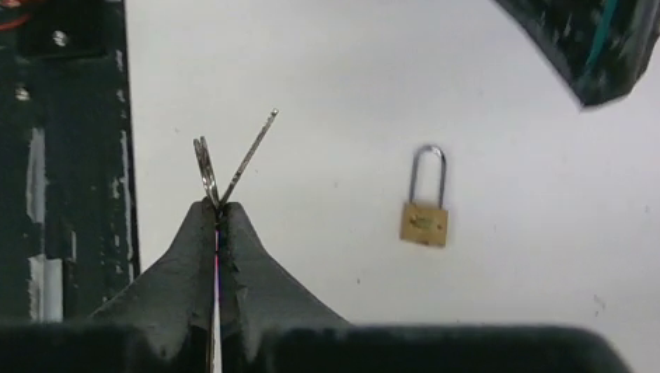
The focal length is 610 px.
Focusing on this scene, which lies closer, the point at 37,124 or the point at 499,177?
the point at 37,124

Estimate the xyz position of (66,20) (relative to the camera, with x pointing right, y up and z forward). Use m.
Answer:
(-0.206, 0.131, 0.442)

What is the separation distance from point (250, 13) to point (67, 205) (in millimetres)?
209

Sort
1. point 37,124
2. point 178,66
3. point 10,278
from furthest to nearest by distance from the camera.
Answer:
point 178,66, point 37,124, point 10,278

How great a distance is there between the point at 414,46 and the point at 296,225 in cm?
17.6

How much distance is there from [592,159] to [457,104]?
0.104 meters

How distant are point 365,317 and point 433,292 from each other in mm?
51

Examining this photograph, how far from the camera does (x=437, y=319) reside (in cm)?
42.7

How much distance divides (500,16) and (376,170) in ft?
0.576

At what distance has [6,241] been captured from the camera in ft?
1.272

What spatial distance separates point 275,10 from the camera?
48.4 centimetres

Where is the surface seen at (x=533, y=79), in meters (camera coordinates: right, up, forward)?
(0.155, 0.085, 0.499)

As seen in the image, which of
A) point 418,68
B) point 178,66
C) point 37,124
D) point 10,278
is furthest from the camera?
point 418,68

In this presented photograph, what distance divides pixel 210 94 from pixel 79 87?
0.101m

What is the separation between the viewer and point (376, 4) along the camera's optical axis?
50.0 cm

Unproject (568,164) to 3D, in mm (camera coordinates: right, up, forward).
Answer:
(171, 17, 480)

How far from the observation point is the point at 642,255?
0.466m

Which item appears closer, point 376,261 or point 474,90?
point 376,261

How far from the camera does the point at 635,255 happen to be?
465mm

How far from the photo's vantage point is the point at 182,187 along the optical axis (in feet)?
1.397

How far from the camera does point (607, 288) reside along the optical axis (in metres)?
0.454

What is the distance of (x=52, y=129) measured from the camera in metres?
0.418

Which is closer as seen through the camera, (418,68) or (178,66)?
(178,66)
